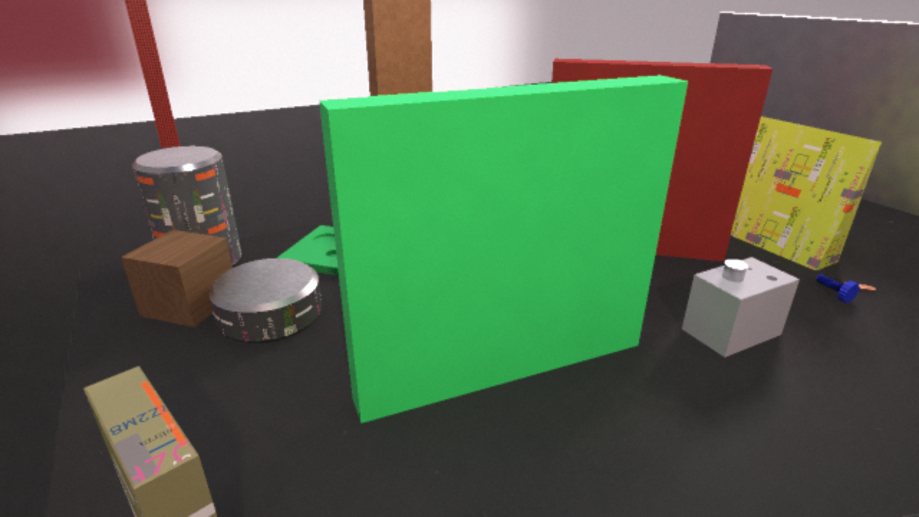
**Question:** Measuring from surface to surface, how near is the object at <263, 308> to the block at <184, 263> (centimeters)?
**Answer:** 0.7 cm.

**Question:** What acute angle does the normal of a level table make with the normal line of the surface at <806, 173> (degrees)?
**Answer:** 73 degrees.

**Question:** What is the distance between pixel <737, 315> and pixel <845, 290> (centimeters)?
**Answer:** 15.6 cm.

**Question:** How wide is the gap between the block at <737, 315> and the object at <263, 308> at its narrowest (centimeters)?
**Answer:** 29.8 cm.

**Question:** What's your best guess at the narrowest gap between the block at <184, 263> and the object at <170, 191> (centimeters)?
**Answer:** 0.4 cm.

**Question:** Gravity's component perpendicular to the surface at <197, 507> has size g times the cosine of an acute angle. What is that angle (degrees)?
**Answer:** 90 degrees.

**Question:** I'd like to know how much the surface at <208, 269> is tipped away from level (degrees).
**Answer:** 90 degrees.

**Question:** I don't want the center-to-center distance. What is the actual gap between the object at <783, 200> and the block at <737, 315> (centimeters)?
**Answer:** 13.1 cm.

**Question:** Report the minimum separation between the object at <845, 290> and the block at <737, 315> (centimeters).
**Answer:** 8.8 cm.

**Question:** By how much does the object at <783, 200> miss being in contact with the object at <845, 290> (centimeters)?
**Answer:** 3.5 cm.

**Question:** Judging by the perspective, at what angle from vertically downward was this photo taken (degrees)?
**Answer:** 63 degrees.

